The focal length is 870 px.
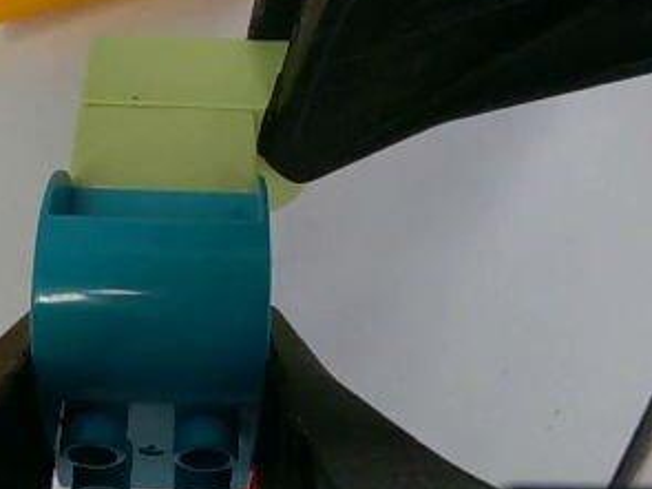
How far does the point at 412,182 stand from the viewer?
380mm

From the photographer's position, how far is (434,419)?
1.198ft

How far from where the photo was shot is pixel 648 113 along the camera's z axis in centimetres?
41.9

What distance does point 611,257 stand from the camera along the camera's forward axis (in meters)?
0.401

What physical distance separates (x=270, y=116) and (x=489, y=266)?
24.4cm

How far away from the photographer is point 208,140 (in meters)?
0.148

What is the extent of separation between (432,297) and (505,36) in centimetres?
23.7

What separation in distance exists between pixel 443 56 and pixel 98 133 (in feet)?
0.194

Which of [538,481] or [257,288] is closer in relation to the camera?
[257,288]

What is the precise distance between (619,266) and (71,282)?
0.331 meters

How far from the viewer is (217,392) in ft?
0.392

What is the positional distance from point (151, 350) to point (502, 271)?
0.287 m

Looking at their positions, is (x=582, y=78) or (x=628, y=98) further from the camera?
(x=628, y=98)

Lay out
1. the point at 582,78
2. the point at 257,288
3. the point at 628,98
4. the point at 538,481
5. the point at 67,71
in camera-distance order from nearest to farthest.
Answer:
the point at 257,288 → the point at 582,78 → the point at 67,71 → the point at 538,481 → the point at 628,98

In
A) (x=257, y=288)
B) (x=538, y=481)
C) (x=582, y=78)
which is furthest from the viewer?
(x=538, y=481)

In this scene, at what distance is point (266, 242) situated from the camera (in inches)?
4.78

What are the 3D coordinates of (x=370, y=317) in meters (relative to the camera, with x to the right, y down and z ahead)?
(0.017, 0.030, 0.365)

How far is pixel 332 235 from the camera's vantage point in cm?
36.6

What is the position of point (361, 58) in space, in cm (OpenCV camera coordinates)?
(0.5, -3.0, 14.0)

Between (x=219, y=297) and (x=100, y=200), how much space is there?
0.096ft

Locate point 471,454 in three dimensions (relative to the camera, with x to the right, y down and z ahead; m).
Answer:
(0.058, 0.085, 0.367)

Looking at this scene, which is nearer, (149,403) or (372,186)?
(149,403)

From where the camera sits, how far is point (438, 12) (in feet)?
0.432
